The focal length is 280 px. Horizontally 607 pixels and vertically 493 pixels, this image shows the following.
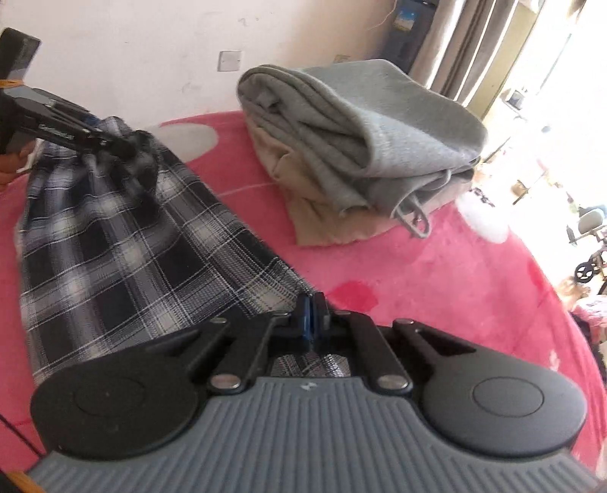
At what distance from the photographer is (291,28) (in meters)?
0.79

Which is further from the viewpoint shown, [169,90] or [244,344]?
[169,90]

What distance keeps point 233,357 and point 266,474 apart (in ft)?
0.12

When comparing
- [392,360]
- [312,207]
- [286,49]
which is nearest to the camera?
[392,360]

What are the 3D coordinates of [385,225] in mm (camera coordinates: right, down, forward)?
(68, -27, 247)

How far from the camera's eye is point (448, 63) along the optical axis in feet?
2.78

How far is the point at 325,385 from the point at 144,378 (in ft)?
0.14

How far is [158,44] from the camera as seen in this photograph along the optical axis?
62.2 cm

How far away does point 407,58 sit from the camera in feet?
3.00

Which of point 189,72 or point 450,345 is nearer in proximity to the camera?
point 450,345

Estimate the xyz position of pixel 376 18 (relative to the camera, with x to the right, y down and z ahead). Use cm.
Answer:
(27.7, -97.7, 83.7)

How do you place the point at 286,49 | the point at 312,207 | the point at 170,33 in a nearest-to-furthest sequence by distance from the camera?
the point at 312,207 → the point at 170,33 → the point at 286,49

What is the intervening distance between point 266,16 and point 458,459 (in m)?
1.11

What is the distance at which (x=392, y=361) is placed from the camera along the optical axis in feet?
0.22

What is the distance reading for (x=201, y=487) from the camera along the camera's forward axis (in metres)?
0.03

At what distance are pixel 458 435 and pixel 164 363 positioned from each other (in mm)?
70

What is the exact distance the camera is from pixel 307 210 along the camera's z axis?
242mm

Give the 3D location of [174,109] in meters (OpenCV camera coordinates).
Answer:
(-0.496, -0.535, 0.856)

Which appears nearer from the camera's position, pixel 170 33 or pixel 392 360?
pixel 392 360

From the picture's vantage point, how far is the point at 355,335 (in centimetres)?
8.6

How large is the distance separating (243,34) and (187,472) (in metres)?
1.08

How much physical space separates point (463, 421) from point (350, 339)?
0.167 ft

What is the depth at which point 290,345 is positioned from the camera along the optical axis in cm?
9.6
